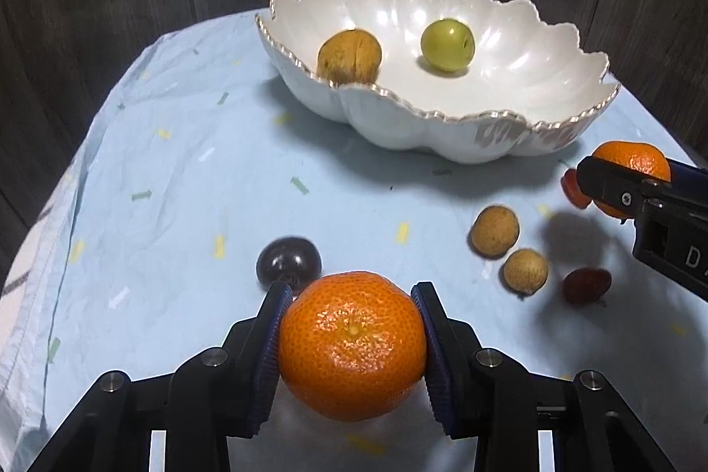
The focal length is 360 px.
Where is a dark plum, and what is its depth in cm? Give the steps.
Position in the image: (289, 260)
Edge pixels: (263, 285), (313, 244)
Size in pixels = sqrt((313 - 263)**2 + (285 - 244)**2) = 65 px
Real size ~ 2.9 cm
Depth = focal length * real size / size in pixels = 360 * 2.9 / 65 = 16.1 cm
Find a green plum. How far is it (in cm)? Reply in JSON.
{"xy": [446, 43], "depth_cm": 26.9}
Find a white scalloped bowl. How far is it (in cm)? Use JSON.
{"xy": [530, 90], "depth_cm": 28.2}
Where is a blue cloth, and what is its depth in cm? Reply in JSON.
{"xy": [199, 163], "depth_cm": 21.8}
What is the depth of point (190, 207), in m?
0.194
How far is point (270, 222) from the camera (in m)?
0.190
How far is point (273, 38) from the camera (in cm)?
22.4
